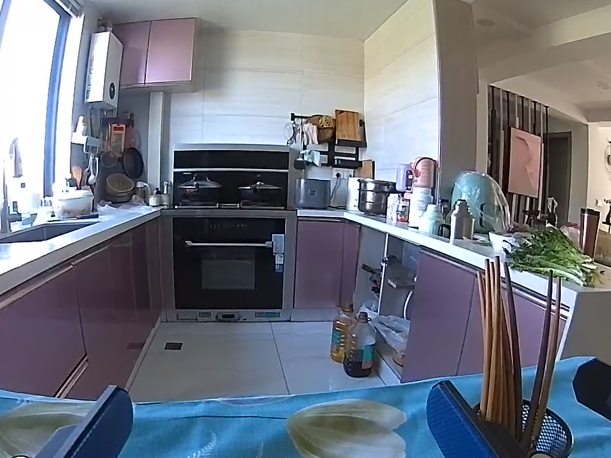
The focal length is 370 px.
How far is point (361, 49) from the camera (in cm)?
266.9
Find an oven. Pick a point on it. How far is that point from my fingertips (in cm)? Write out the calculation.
Where the fingertips would meet: at (277, 378), depth ~ 13.1 cm
Oven: at (233, 259), depth ~ 245.8 cm
Forward = object depth - fingertip depth = 245.8 - 13.1 = 232.7 cm
Right of the fingertips ~ -30.2 cm
Down from the fingertips ~ -19.0 cm
Straight-line distance = sqrt(forward**2 + right**2 + down**2) = sqrt(232.7**2 + (-30.2)**2 + (-19.0)**2) = 235.4 cm
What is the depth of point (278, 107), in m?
2.74
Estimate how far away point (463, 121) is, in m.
1.71
